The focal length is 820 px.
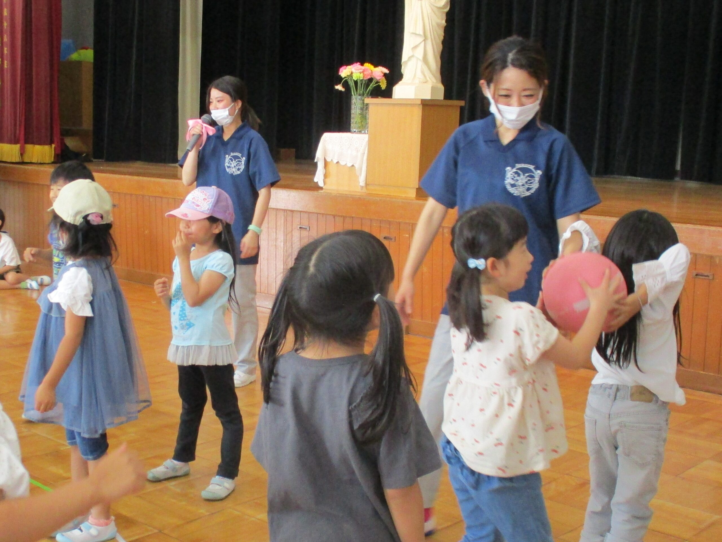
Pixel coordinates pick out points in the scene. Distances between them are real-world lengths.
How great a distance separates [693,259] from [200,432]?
2.23 m

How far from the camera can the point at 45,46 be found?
25.3ft

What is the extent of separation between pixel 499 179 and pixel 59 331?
1.25m

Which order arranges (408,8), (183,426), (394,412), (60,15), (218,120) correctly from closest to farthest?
(394,412) < (183,426) < (218,120) < (408,8) < (60,15)

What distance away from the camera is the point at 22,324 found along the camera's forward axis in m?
4.74

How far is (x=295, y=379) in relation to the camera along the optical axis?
1250 millimetres

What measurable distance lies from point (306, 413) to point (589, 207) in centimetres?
109

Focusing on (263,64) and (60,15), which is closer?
(60,15)

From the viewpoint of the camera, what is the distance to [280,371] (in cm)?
128

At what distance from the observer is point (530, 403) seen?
5.10 ft

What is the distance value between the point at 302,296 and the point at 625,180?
7.14m

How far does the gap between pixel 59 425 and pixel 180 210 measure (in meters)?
0.90

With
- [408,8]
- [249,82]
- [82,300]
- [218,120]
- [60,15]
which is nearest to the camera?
[82,300]

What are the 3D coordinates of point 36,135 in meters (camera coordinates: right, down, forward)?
(-3.05, -1.27, 7.69)

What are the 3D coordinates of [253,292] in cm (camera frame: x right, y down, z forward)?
(-48, 10, 368)

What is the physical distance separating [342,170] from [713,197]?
2.81 meters

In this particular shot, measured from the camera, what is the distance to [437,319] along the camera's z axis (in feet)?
14.8

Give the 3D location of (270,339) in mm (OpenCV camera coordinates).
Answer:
(-148, 111, 1330)

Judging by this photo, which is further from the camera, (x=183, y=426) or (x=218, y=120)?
(x=218, y=120)

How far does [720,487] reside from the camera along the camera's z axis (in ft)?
8.62

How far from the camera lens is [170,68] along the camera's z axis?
865 cm

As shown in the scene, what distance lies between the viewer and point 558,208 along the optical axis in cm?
203

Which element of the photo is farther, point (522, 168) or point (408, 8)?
point (408, 8)
